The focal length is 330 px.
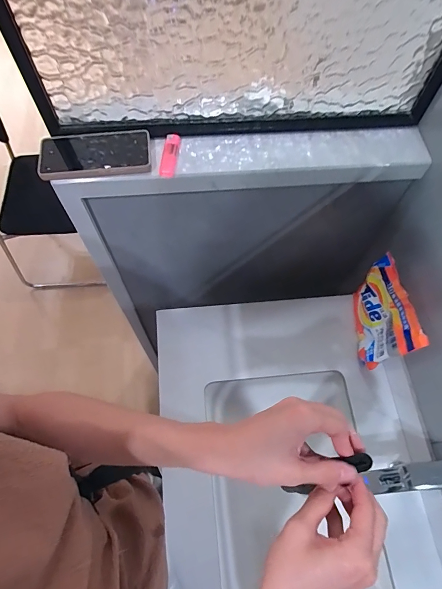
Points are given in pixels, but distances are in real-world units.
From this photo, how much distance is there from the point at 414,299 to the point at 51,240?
1515 millimetres

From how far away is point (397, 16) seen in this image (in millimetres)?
498

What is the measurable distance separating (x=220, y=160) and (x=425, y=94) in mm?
343

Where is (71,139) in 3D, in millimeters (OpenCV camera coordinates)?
(-230, -232, 565)

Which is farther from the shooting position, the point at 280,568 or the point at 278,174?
the point at 278,174

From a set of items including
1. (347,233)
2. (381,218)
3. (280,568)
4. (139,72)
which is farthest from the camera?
(347,233)

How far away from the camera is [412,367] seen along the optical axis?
0.594m

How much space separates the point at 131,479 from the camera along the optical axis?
1.491 feet

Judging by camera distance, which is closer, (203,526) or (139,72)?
(139,72)

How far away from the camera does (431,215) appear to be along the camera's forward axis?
598 millimetres

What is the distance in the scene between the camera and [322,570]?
9.35 inches

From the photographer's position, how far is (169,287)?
0.824 meters

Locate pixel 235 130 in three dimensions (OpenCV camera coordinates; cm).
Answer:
(2.4, -25.4, 58.0)

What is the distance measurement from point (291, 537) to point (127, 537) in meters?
0.246

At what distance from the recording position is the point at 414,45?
1.728ft

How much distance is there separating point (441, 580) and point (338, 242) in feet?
2.265

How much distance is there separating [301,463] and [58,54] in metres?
0.561

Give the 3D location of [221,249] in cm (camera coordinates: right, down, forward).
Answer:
(0.3, -8.7, 73.6)

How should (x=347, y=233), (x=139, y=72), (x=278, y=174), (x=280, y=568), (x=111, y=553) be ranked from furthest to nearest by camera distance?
(x=347, y=233), (x=278, y=174), (x=139, y=72), (x=111, y=553), (x=280, y=568)

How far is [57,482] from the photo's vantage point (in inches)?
11.07

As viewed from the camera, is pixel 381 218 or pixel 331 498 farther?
pixel 381 218

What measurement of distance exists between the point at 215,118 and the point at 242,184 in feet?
0.347

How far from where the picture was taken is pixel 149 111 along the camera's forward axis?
1.816ft
